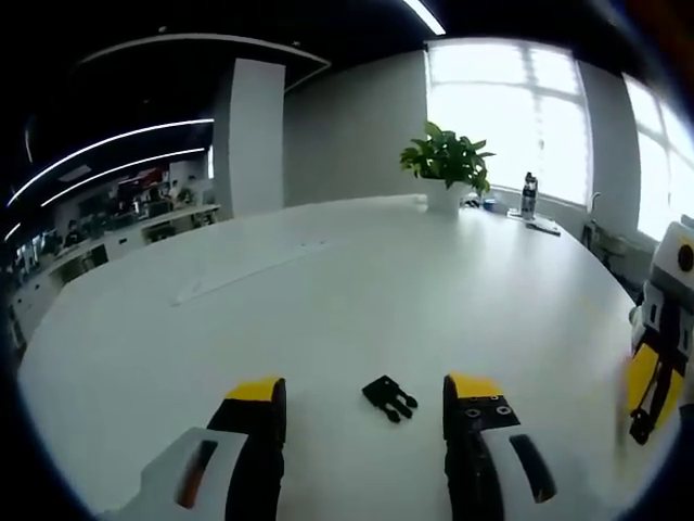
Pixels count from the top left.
- greater camera distance (point x=388, y=399, the white table @ x=358, y=282): white table @ x=358, y=282
- Euclidean point x=307, y=170–the white table @ x=358, y=282 (metres): 3.373
- dist point x=392, y=77 to point x=433, y=356 (metres): 2.892
- camera-to-point x=433, y=356 distance (metres): 0.161
- point x=287, y=354 camera depth (metres): 0.166
